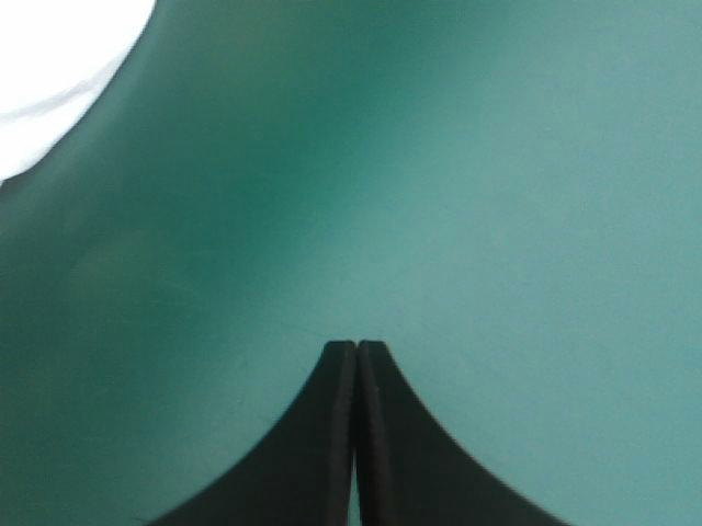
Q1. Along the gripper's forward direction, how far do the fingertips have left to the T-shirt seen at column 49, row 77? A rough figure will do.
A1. about 25 cm

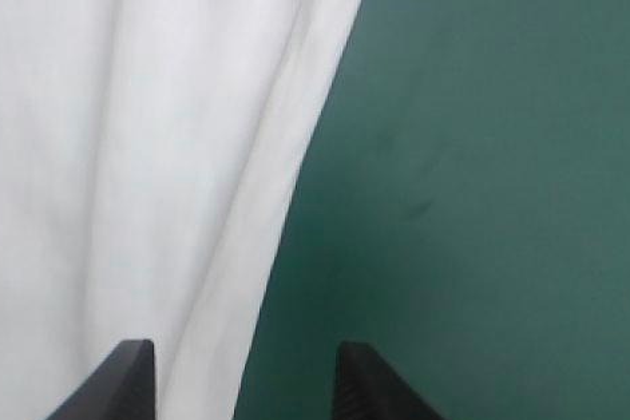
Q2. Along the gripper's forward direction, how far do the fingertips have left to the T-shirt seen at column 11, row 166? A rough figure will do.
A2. about 9 cm

